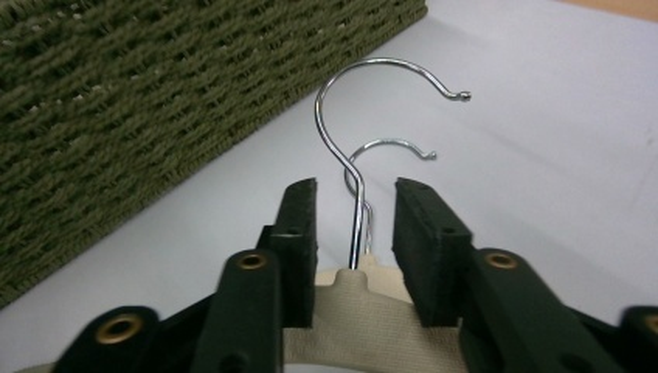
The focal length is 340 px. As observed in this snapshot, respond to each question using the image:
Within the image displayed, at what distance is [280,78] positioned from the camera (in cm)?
22.5

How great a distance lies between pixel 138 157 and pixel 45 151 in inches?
1.64

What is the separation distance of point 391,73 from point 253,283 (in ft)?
0.70

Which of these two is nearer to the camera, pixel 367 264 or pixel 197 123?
pixel 367 264

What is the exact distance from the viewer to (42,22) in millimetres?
137

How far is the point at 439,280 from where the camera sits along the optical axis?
76 mm

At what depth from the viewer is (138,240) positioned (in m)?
0.20

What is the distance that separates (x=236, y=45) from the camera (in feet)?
0.63

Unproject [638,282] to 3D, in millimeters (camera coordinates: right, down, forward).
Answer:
(124, 38, 135)

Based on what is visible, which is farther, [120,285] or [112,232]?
[112,232]

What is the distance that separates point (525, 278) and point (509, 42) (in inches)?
8.90

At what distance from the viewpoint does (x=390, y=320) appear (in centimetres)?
9.0

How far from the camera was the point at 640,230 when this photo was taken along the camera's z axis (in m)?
0.14

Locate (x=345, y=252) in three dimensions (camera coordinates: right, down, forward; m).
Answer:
(0.008, 0.033, 0.169)

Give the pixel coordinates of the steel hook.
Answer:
(342,157)

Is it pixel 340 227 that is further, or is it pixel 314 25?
pixel 314 25

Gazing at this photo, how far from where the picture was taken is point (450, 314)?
3.09 inches

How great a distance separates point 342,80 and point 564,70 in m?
0.14
